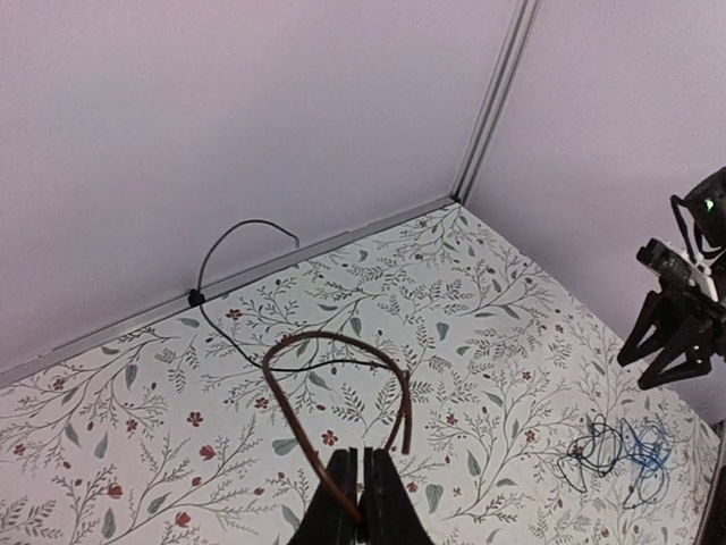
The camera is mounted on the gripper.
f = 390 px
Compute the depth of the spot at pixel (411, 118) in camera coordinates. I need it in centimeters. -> That's 56.0 cm.
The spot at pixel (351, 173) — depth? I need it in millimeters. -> I'd say 553 mm.
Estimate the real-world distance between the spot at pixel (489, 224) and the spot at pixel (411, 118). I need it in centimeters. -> Roughly 32.9 cm in a straight line.
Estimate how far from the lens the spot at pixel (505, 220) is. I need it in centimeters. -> 75.3 cm or so.
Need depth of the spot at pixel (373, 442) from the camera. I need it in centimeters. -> The camera is 37.9 cm from the spot at pixel (373, 442).
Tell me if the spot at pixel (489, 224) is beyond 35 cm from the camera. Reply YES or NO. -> YES
